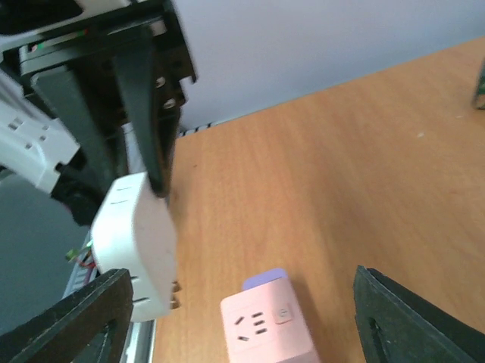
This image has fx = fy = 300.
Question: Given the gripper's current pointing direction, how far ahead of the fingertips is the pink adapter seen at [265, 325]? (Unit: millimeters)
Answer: 78 mm

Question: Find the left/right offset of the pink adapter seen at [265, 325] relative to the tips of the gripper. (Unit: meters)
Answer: right 0.017 m

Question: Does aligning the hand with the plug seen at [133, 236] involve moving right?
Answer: no

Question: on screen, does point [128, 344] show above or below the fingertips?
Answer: below

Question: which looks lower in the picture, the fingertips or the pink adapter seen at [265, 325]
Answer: the pink adapter seen at [265, 325]

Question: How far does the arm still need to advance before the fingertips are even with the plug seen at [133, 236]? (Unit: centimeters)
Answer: 2.1 cm

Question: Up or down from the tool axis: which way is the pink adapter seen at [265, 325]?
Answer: down

